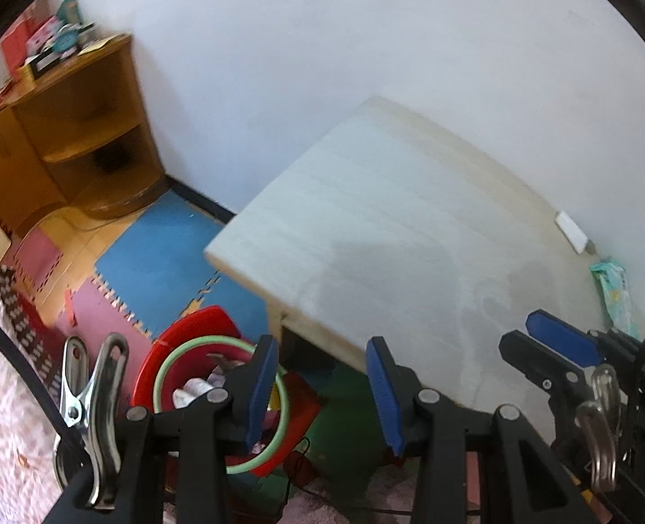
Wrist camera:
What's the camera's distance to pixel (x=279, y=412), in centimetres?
I'd say 45.0 centimetres.

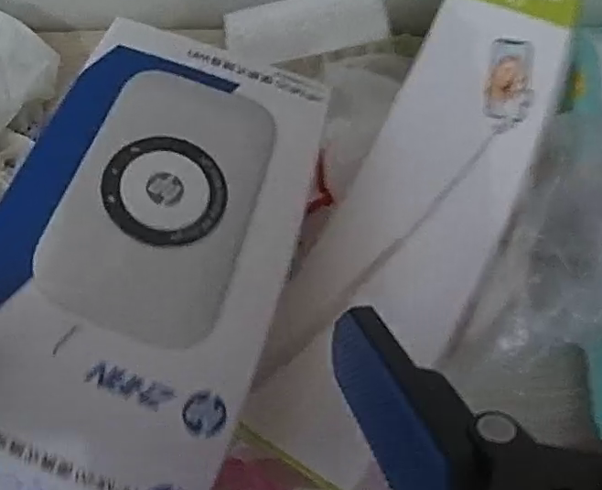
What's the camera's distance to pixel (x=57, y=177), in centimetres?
I'd say 14.4 centimetres.

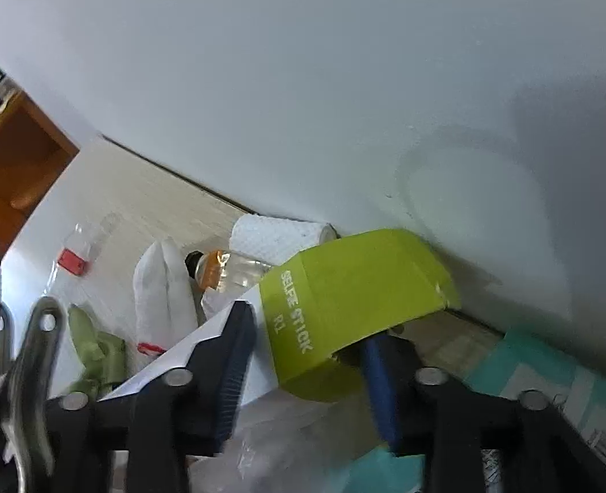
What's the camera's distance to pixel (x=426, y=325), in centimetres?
I'd say 18.3 centimetres.

